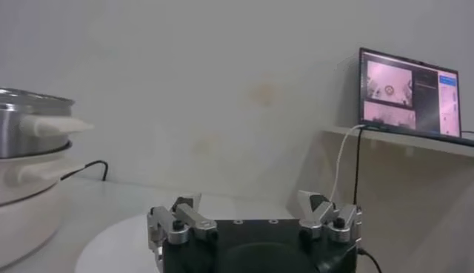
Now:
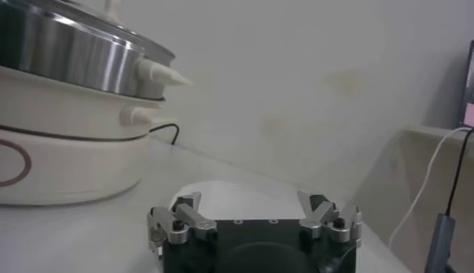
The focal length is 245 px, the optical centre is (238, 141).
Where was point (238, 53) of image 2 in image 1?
[157, 80]
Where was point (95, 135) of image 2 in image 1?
out of view
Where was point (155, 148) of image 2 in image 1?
[82, 189]
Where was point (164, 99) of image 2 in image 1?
[69, 145]
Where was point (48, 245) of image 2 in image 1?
out of view
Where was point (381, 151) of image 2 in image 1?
[305, 152]
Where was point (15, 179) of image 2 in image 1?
out of view
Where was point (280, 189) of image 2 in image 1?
[215, 206]
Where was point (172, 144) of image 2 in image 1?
[102, 180]
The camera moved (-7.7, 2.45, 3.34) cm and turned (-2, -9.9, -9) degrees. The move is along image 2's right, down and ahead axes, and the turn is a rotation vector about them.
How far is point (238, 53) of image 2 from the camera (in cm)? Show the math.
In image 1: (157, 80)
Lens distortion: small
Without the rotation = (157, 80) rotated by (2, 9.9, 9) degrees = (212, 65)
Disparity in x = 212 − 238 = -26 px
Pixels from centre = 212 − 238 = -26 px
Depth = (focal length × move right − pixels from centre × move ahead) ÷ disparity = (245 × (-7.7) − (-26) × 3.34) ÷ (-26) = (-1886.5 − (-86.84)) ÷ (-26) = -1799.66 ÷ (-26) = 69.2 cm
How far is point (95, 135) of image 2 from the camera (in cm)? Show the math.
In image 1: out of view, so can't triangulate
Depth by eye ≈ 28.4 cm
